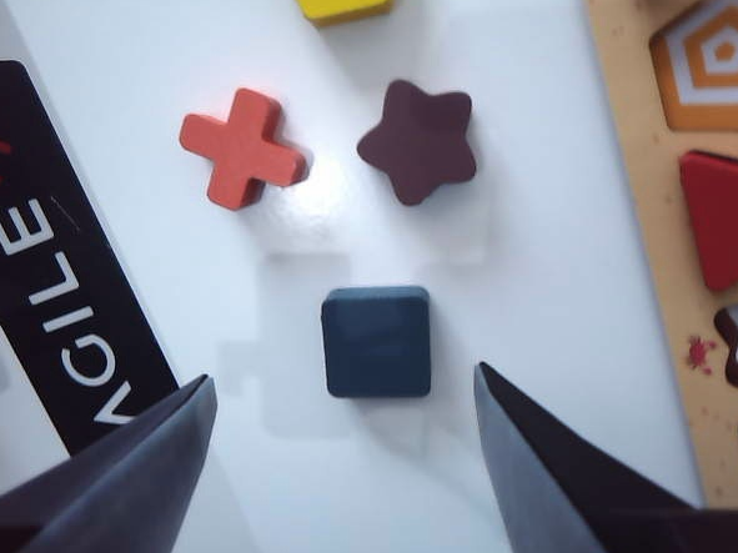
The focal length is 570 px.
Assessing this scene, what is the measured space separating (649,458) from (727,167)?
0.10 metres

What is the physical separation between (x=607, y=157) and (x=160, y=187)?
14.1 centimetres

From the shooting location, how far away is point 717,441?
176 mm

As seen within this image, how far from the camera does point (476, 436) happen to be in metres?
0.20

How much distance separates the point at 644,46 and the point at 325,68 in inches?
3.54

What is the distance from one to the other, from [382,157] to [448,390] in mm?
83

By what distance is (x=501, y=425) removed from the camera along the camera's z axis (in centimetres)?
9.1

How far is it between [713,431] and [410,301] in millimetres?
103

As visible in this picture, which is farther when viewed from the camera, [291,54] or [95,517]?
[291,54]

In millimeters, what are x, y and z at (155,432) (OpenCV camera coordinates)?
(-33, 24, 89)

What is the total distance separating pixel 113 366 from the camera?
0.25 m

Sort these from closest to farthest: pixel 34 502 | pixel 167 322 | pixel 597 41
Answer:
pixel 34 502 < pixel 597 41 < pixel 167 322

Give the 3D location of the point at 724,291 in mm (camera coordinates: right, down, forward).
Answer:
(102, 4, 163)

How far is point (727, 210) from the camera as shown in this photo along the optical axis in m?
0.15

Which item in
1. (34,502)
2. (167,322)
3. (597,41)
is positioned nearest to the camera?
(34,502)

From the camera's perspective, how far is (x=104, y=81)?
183mm

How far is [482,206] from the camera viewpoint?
178mm

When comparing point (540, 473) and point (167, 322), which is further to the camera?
point (167, 322)

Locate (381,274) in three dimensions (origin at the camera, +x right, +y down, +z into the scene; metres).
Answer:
(0.004, -0.001, 0.187)

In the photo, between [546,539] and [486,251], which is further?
[486,251]

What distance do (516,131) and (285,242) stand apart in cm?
8.1

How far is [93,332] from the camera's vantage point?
248 millimetres

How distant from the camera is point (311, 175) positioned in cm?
18.2
